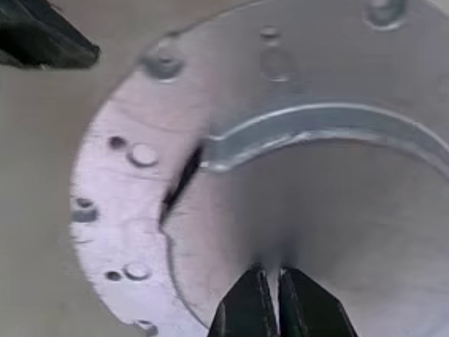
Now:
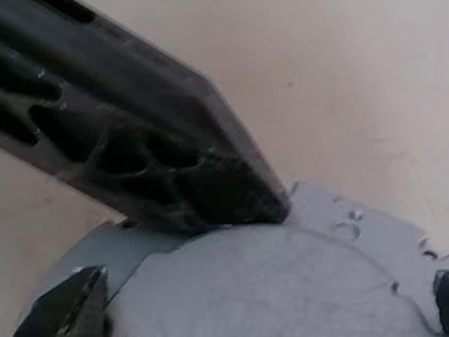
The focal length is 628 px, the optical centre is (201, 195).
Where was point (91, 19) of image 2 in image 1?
moved
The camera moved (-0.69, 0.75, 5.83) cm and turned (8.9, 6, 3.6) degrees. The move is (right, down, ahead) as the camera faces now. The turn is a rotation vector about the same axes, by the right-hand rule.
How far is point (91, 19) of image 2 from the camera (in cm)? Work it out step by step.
Same point in image 1: it moved, so can't triangulate
Depth ≈ 10.0 cm
